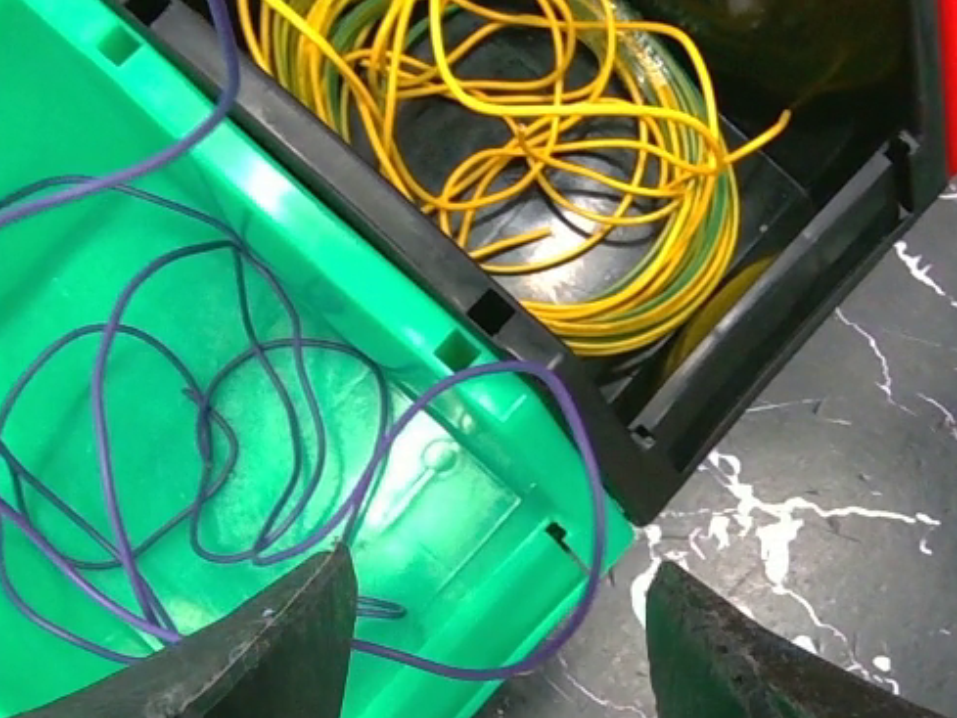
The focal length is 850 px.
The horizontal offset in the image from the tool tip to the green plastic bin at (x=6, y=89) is 105 millimetres to the left.
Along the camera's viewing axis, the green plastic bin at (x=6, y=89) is 179 millimetres out.
